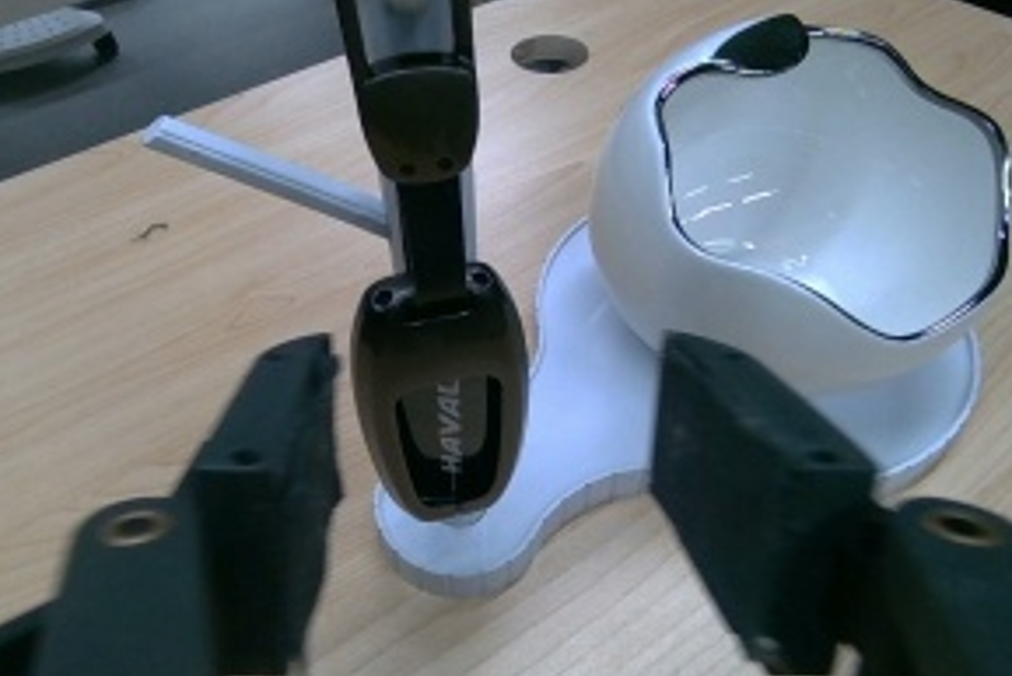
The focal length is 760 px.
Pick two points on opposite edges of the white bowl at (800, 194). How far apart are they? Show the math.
Physical size ≈ 12.8 cm
Edges: (609, 144), (1005, 263)
Apparent size = √((1005 − 609)² + (263 − 144)²) = 413 px
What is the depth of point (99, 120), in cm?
165.0
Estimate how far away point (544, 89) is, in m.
0.458
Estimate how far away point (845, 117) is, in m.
0.286
